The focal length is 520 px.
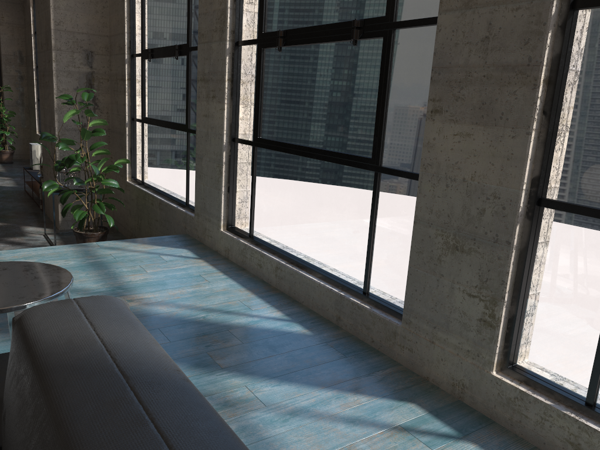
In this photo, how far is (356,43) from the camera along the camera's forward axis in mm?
2441

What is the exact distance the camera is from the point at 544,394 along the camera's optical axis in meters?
1.77

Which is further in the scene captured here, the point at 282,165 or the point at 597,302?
the point at 282,165

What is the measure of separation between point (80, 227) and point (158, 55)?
169cm

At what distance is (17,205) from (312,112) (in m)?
5.48

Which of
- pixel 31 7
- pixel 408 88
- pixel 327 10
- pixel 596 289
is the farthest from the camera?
pixel 31 7

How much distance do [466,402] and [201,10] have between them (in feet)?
10.0

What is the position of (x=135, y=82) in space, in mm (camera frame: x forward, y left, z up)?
(5208, 1653, 1430)

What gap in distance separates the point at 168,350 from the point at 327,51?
1.64 metres

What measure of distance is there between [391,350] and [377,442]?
627 mm

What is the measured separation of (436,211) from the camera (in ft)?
6.72

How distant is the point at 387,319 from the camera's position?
2330 millimetres

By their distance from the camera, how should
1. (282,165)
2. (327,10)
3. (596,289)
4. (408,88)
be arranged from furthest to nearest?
(282,165) > (327,10) > (408,88) > (596,289)

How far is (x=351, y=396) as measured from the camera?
1996 millimetres

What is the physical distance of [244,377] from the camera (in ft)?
6.83

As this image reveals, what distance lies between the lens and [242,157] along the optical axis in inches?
137

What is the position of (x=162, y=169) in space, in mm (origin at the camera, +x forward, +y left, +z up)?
(4761, 1264, 513)

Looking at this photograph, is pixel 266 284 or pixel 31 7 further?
pixel 31 7

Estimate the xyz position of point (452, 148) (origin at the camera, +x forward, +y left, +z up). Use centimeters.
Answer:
(196, -57, 29)

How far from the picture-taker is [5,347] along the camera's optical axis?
7.18 feet

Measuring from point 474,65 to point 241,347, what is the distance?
1.50 metres

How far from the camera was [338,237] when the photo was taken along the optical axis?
268 cm

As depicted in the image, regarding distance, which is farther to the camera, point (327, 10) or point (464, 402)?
point (327, 10)
